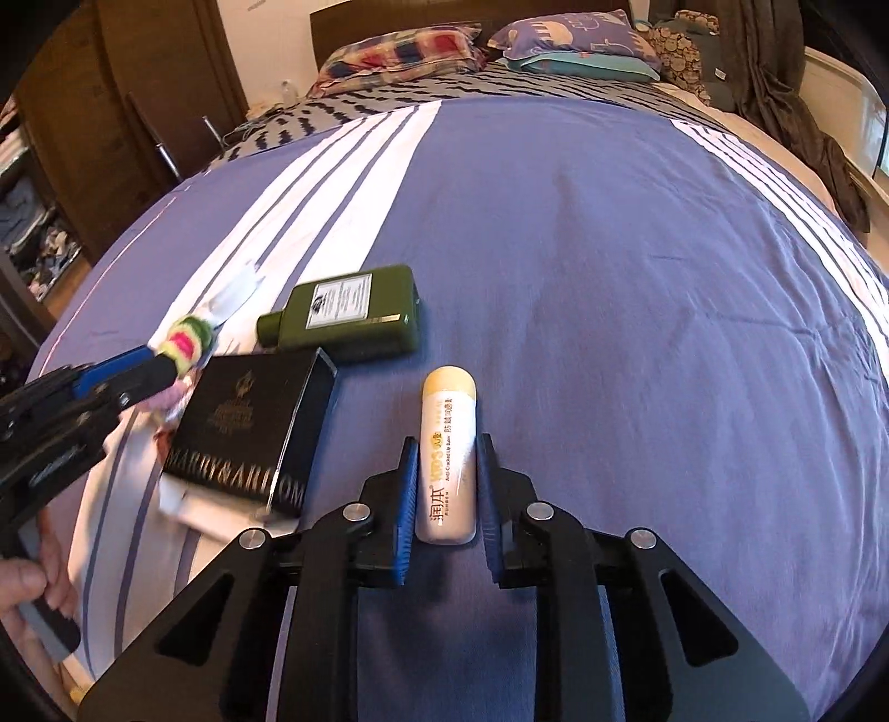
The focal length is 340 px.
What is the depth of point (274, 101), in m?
1.289
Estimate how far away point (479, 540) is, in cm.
10.3
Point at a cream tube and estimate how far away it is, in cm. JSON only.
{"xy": [445, 495], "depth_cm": 9.9}
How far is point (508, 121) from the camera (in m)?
0.381
